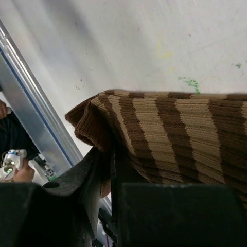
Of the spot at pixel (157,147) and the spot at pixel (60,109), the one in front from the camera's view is the spot at pixel (157,147).
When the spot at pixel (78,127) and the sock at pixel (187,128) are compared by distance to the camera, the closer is the sock at pixel (187,128).
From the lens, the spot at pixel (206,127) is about 7.5 cm away.
